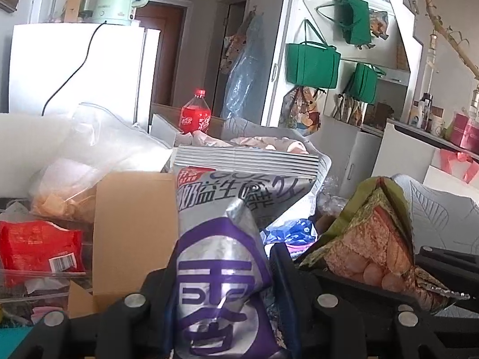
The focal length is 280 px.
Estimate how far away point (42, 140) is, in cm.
35.9
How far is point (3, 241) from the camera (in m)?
0.28
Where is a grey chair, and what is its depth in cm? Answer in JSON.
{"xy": [449, 218], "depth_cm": 50.0}
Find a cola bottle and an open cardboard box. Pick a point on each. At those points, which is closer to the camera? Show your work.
Cola bottle: at (193, 113), depth: about 78.8 cm
Open cardboard box: at (133, 227), depth: about 36.3 cm
Compare the depths: 36.3 < 78.8
Closer to the camera: open cardboard box
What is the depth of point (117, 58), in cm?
78.1
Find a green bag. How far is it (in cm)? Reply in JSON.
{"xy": [368, 240], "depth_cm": 12.3}
